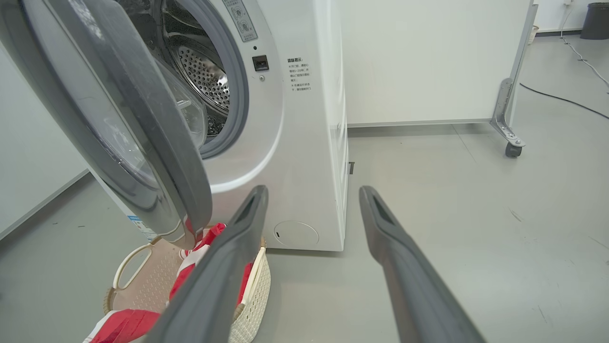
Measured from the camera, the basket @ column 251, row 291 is 40.5 centimeters away.
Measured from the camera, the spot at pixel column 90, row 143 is 43.9 centimeters away.
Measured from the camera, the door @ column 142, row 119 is 17.1 centimeters away.
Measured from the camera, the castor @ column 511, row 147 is 78.3 centimeters away.
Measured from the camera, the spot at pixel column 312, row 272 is 57.8 centimeters away.
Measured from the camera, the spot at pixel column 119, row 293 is 43.9 centimeters away.
